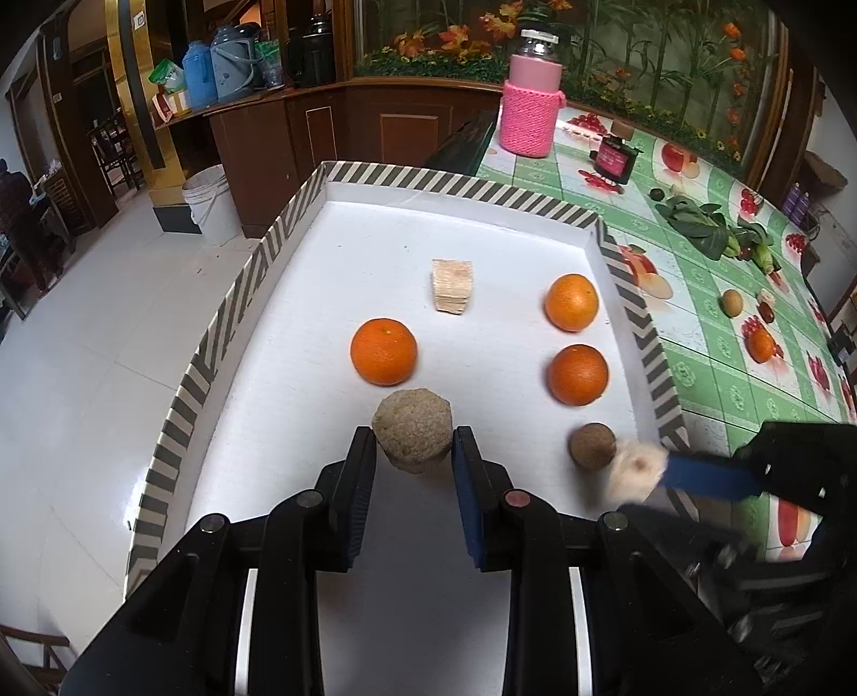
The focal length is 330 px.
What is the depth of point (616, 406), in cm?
15.8
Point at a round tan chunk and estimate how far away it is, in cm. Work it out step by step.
Position in the image: (413, 431)
Edge pixels: (375, 435), (452, 427)
Apparent span = sqrt((452 - 375)**2 + (435 - 427)**2) = 77 px
True span ~ 2.7 cm
Depth = focal length * true span / apparent span = 330 * 2.7 / 77 = 11.6 cm
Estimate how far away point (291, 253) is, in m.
0.194
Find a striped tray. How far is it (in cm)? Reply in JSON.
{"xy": [225, 316], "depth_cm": 13.0}
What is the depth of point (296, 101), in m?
0.918
